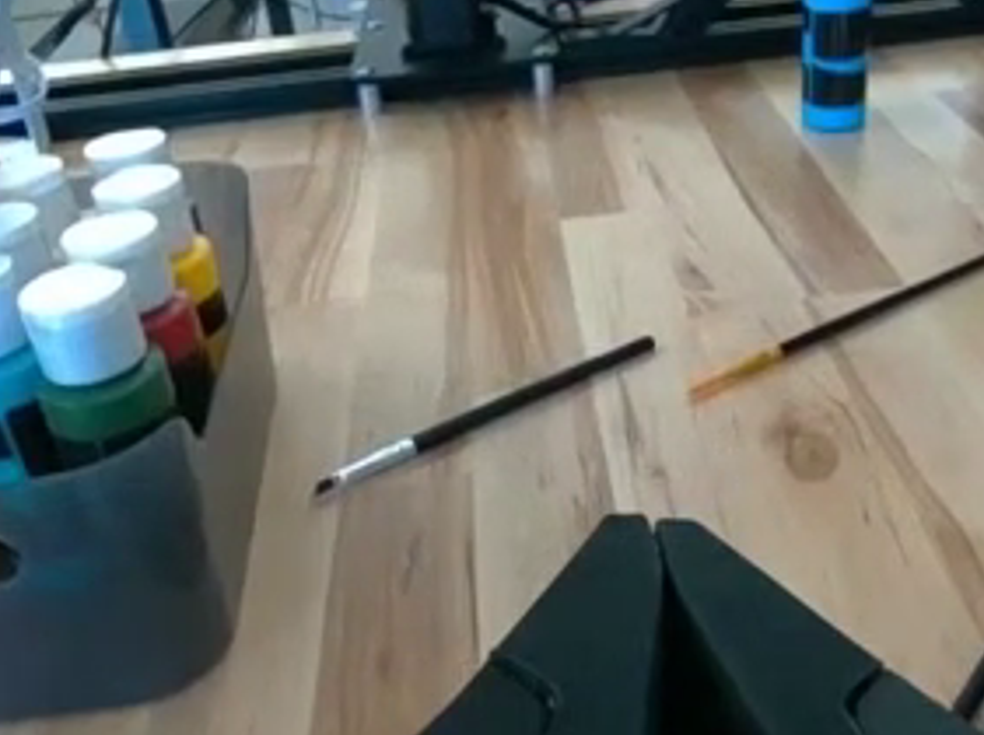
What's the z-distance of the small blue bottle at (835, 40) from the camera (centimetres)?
57.5 centimetres
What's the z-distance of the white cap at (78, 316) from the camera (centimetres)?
27.9 centimetres
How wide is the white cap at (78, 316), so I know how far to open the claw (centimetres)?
2.6 centimetres
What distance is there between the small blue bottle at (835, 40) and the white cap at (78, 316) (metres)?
0.427 metres
